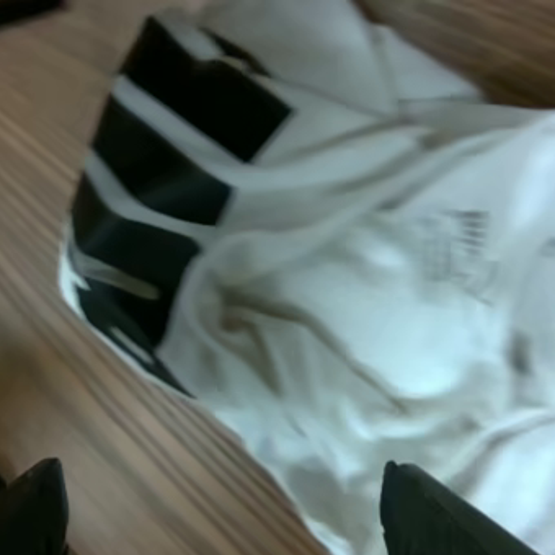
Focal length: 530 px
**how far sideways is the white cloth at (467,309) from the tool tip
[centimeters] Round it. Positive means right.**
+7

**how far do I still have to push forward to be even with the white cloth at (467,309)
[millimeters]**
64

